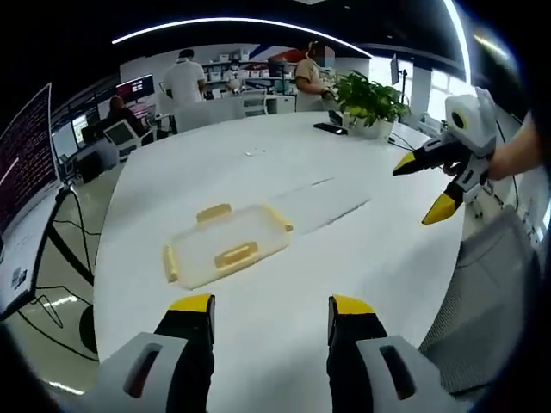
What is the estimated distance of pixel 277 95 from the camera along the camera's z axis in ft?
9.955

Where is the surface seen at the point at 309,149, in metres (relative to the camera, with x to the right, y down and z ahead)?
(0.121, -0.210, 0.567)

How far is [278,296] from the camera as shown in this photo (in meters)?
0.206

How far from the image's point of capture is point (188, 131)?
0.883 m

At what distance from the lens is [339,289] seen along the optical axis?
208 mm

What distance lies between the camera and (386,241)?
26.4 centimetres

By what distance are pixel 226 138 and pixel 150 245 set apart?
0.561 m

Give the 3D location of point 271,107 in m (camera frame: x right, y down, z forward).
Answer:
(-0.019, -2.018, 3.065)

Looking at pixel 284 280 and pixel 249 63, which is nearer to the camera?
pixel 284 280

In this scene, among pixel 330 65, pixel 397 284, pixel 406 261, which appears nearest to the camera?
pixel 397 284

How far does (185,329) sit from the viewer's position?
0.201ft

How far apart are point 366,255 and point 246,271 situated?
0.177 metres

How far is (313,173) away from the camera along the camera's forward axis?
1.433ft

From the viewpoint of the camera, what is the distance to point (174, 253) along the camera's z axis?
0.832 feet

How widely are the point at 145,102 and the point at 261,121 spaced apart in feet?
8.779

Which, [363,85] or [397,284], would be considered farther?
[363,85]

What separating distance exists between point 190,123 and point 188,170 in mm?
648

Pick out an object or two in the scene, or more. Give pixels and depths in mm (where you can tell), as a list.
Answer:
- potted plant (368, 100): 609 mm
- white counter (284, 172): 438 mm
- container (225, 246)
